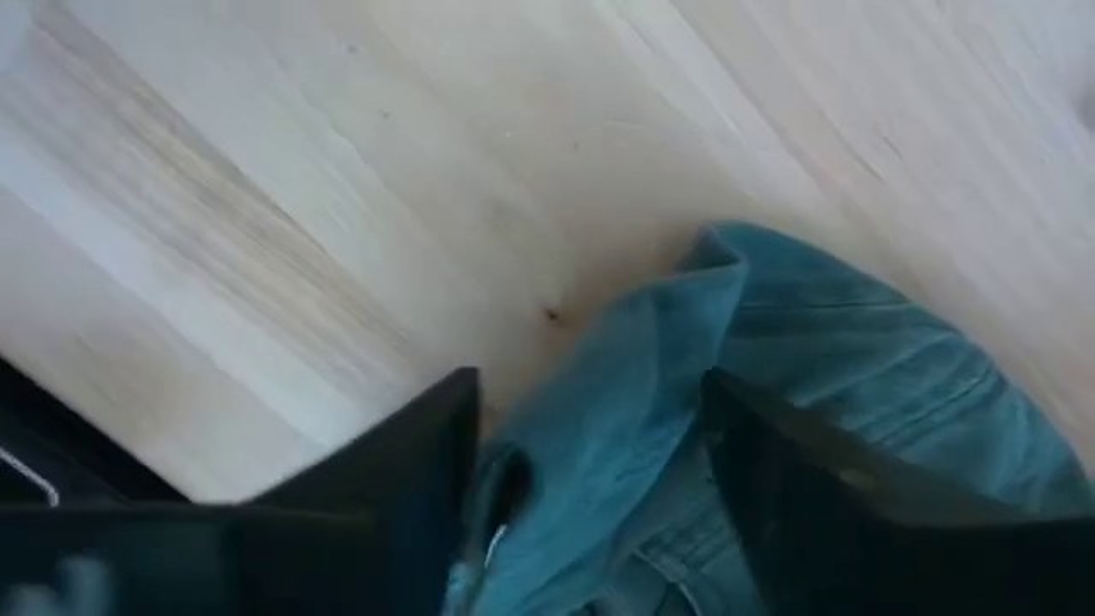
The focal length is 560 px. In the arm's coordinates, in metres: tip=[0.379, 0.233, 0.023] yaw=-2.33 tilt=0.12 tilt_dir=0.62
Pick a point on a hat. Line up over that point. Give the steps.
Hat: pixel (642, 411)
Spot straight below the gripper: (601, 396)
Offset right in the image ≈ 0.009 m
Offset up in the image ≈ -0.005 m
Image right, in the arm's axes = (cos(yaw), sin(yaw)) = (cos(-2.33), sin(-2.33)) = (-0.688, -0.725)
Image up, in the arm's axes = (-sin(yaw), cos(yaw)) = (0.725, -0.688)
Move = offset right × image right + offset up × image up = 0.009 × (-0.688, -0.725) + (-0.005) × (0.725, -0.688) = (-0.010, -0.003) m
Goal = tip + move = (0.379, 0.233) + (-0.010, -0.003) = (0.369, 0.230) m
Length of the move = √((-0.010)² + (-0.003)²) = 0.010 m
Lined up already (within 0.02 m)? 0.010 < 0.02, so yes
